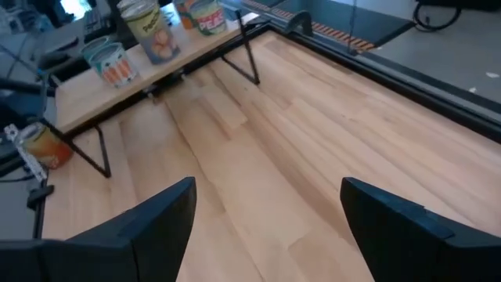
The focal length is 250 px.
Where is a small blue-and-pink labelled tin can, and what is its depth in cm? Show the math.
Pixel: (110, 63)
Edges: (101, 47), (124, 85)
Apparent span = sqrt((124 - 101)**2 + (85 - 47)**2) = 44 px
True span ~ 8.4 cm
Distance from the camera = focal length * true span / apparent span = 250 * 8.4 / 44 = 47.7 cm
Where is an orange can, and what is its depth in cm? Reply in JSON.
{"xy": [41, 143], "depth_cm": 57.1}
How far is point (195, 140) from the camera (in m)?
0.554
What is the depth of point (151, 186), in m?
0.502
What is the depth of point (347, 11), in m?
2.502
